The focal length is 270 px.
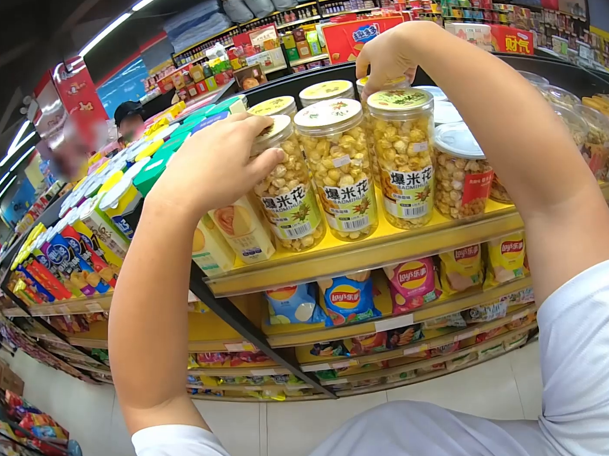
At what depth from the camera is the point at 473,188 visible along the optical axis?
0.33 meters

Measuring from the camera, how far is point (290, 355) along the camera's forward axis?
0.86 metres

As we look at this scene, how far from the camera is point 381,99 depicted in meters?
0.29

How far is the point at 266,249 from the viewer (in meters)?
0.43

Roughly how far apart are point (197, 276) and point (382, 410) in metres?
0.41

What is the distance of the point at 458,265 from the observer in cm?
53.0

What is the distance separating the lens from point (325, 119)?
0.952 feet

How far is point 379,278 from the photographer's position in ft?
2.11

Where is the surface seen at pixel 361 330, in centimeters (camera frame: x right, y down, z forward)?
(13.6, 24.9, 60.4)

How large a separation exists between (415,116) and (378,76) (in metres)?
0.07

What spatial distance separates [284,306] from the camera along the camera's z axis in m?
0.60

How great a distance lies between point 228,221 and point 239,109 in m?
0.21

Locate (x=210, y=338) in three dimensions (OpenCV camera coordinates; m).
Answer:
(-0.306, 0.350, 0.763)

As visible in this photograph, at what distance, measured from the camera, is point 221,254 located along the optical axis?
16.84 inches

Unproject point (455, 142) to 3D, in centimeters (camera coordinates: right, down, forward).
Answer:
(21.3, -12.5, 32.4)
